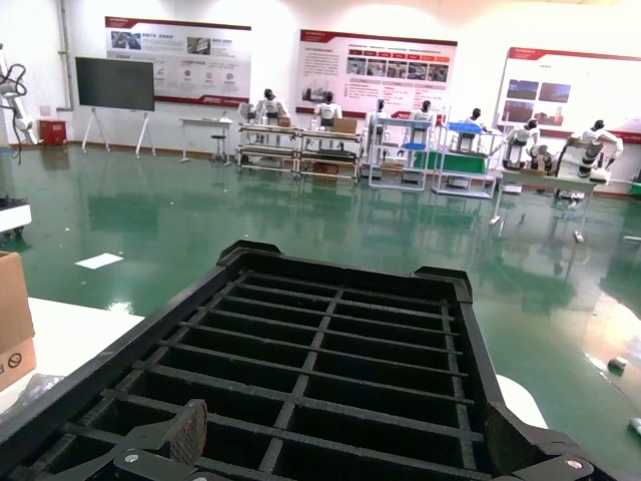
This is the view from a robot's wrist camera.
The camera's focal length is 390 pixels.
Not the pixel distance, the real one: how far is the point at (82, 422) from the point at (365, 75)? 6.3 m
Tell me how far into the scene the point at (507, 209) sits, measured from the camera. 5.1 m
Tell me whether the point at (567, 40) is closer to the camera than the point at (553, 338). no
